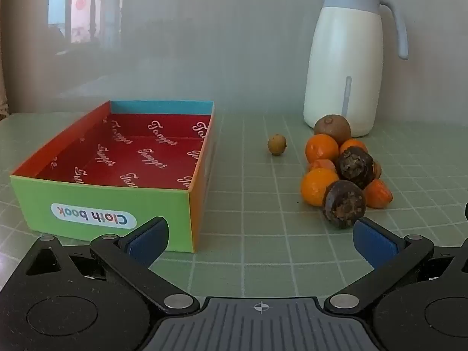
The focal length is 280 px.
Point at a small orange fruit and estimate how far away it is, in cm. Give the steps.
Position in the image: (315, 183)
Edge pixels: (305, 201), (327, 168)
Size in pixels = sqrt((327 - 305)**2 + (201 - 168)**2) = 40 px
Actual size ~ 3.7 cm
Distance = focal length * actual size / size in pixels = 280 * 3.7 / 40 = 25.9 cm
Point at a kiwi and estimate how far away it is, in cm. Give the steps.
Position in the image: (334, 125)
Edge pixels: (318, 120), (351, 136)
Size in pixels = sqrt((351 - 318)**2 + (136 - 120)**2) = 37 px
Actual size ~ 4.8 cm
Distance = focal length * actual size / size in pixels = 280 * 4.8 / 37 = 36.3 cm
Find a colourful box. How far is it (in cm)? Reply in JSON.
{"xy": [132, 162], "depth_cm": 32.3}
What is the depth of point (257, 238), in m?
0.226
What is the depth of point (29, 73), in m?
0.496
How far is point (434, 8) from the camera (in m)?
0.474
